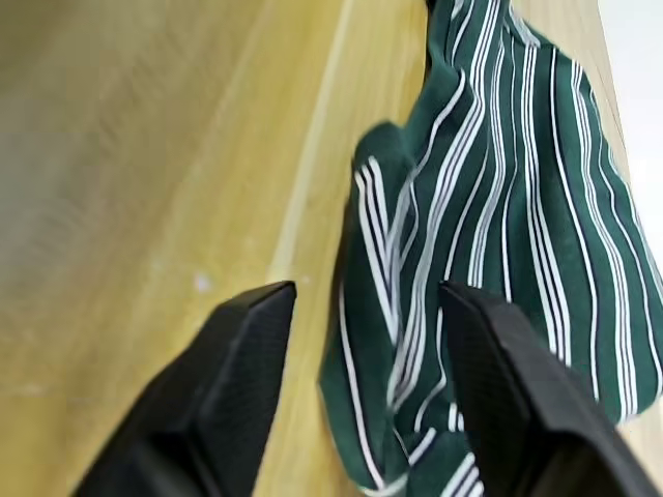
<question>For the log: distance between the surface at (165, 292) and the surface at (258, 282)? Tell me briefly.</question>
<answer>Looks like 3.4 cm.</answer>
<question>Which sits further from the lens, the surface at (258, 282) or the surface at (40, 211)? Tell me briefly.</question>
<answer>Looks like the surface at (258, 282).</answer>
<question>Distance of the surface at (13, 319) relative to the surface at (40, 211)? Tell me briefly.</question>
<answer>They're about 3.3 cm apart.</answer>
<question>Given the surface at (165, 292) and the surface at (313, 116), return the one closer to the camera. Tell me briefly.</question>
<answer>The surface at (165, 292) is the nearer one.</answer>
